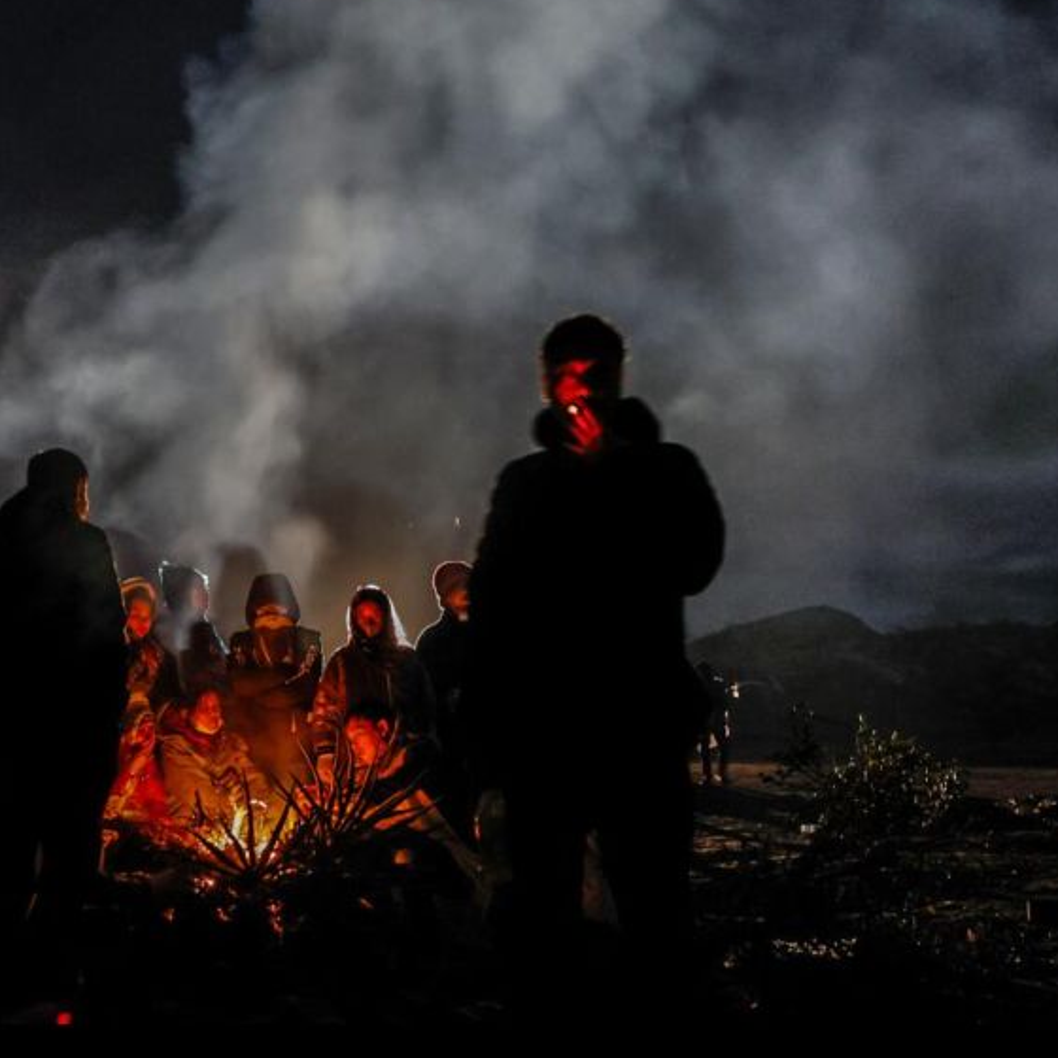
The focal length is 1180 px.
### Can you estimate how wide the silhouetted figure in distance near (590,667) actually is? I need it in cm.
49.8

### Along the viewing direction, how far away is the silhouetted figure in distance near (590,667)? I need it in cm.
263.8

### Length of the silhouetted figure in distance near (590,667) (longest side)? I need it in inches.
60.9

